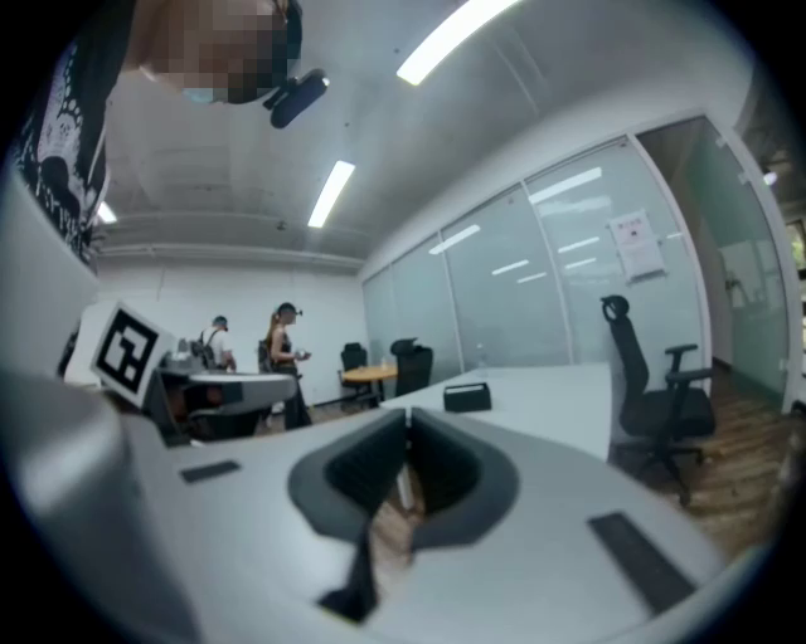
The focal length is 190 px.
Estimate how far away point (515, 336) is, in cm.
158.6
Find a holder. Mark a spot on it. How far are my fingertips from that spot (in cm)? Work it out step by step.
Where the fingertips would meet: pixel (396, 407), depth ≈ 10.7 cm
Holder: pixel (469, 399), depth ≈ 73.7 cm
Ahead = object depth - fingertip depth = 73.7 - 10.7 = 63.0 cm
Right of the fingertips ≈ 26.0 cm
Down from the fingertips ≈ 28.5 cm
Distance = sqrt(ahead^2 + right^2 + down^2) = sqrt(63.0^2 + 26.0^2 + 28.5^2) = 73.9 cm
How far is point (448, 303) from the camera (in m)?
2.180
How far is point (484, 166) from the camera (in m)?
1.702
